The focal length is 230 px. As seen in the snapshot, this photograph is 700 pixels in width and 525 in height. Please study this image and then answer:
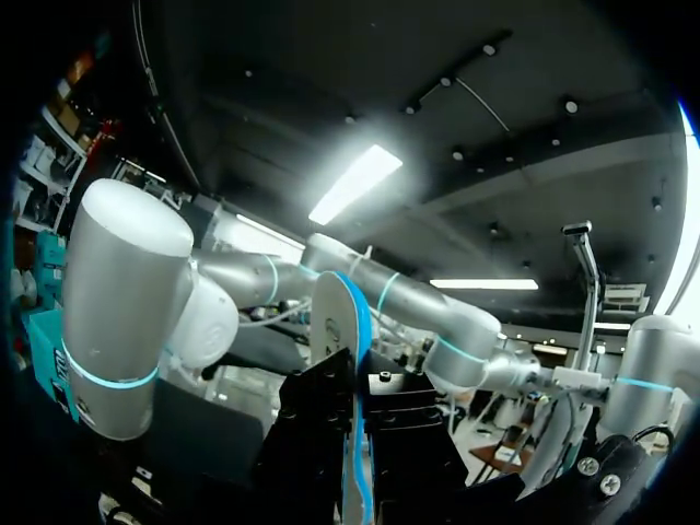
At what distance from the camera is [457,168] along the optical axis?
2.241 meters

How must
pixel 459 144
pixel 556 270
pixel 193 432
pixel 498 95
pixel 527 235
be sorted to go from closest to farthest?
pixel 193 432, pixel 498 95, pixel 459 144, pixel 527 235, pixel 556 270

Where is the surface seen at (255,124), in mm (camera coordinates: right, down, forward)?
(-1402, -2010, 2511)

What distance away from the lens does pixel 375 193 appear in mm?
3197

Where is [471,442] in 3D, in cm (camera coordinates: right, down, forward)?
(171.3, 257.4, 239.8)

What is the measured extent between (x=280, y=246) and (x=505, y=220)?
4.347 meters

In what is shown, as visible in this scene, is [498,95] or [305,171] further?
[305,171]

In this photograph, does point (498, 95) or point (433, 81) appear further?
point (433, 81)

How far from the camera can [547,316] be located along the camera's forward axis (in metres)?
4.054

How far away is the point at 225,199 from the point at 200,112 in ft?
8.271

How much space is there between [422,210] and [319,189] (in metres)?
1.694

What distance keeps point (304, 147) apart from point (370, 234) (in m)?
2.068

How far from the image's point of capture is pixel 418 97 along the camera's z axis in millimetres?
1623

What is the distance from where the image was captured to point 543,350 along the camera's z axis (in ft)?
12.889

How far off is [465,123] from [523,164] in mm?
658

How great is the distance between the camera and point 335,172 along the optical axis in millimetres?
3080

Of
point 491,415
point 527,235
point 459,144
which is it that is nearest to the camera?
point 459,144

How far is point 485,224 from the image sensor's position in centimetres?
284.7

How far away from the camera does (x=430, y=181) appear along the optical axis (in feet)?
8.497

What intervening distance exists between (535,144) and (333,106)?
2065mm

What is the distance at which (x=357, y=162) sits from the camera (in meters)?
1.876

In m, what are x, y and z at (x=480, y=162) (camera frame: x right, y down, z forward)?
(1.303, -1.126, 1.993)

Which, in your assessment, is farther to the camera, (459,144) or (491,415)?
(491,415)
